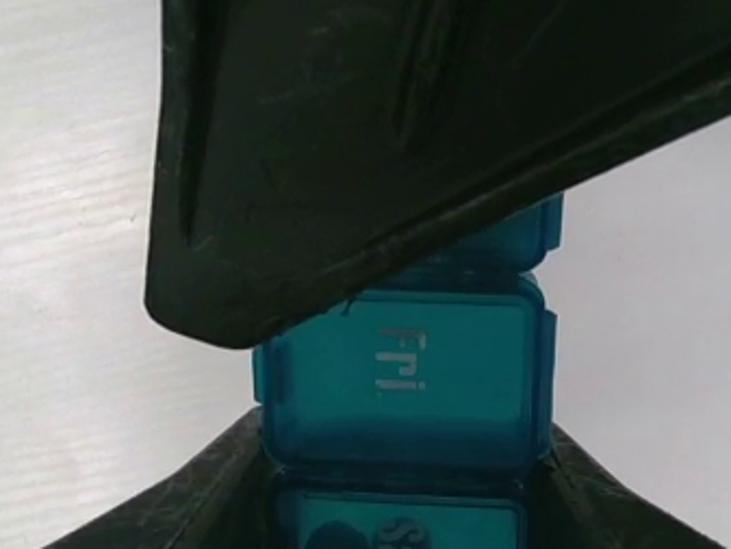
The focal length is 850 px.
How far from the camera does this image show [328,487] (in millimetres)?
116

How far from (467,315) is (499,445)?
0.061 ft

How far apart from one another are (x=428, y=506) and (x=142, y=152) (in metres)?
0.17

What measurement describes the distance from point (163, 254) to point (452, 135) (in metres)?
0.03

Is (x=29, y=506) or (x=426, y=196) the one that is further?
(x=29, y=506)

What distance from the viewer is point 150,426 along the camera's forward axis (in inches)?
10.50

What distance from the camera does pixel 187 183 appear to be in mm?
88

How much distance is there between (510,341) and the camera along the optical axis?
11.0cm

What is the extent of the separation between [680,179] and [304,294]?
0.22m

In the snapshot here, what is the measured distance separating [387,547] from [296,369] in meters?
0.03

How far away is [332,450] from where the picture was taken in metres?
0.12

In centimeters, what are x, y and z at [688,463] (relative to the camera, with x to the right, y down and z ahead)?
(11.4, 6.7, 29.0)

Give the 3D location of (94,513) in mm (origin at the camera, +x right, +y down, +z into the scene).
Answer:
(-85, 75, 268)

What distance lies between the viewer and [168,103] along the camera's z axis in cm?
8.4

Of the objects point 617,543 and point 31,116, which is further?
point 31,116

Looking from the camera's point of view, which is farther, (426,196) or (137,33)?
(137,33)

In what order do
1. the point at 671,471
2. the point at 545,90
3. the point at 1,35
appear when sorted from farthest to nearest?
the point at 671,471 → the point at 1,35 → the point at 545,90

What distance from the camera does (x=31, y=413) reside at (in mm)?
262

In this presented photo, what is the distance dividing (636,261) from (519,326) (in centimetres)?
18.4

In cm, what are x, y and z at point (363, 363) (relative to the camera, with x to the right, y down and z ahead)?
(0.0, 1.2, 11.4)

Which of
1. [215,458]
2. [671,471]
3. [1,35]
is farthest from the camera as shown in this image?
[671,471]

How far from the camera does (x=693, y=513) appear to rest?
0.29 metres

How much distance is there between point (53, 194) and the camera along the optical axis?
25.5 centimetres
